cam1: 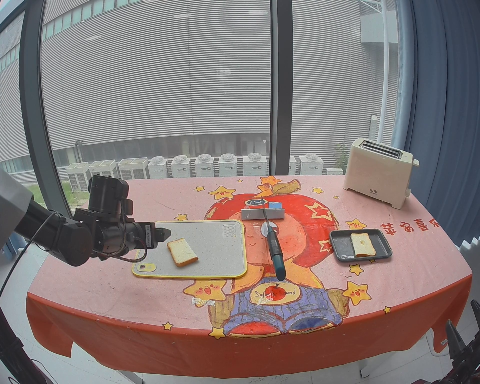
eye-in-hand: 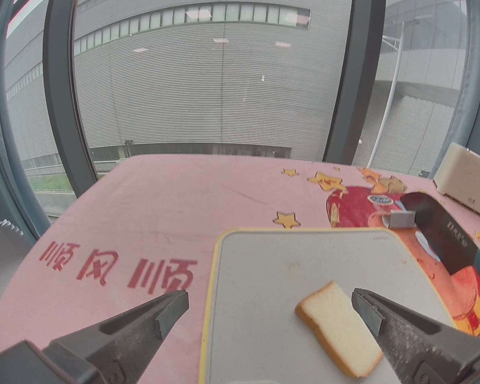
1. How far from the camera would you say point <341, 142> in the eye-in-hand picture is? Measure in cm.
66.1
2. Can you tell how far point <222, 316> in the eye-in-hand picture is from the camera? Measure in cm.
13.0
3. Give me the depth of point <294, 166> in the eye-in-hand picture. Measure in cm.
42.6
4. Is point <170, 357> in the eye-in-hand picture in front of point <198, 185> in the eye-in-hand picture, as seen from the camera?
Yes
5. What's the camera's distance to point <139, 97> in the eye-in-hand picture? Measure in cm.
73.1
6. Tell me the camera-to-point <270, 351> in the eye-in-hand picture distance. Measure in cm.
10.2
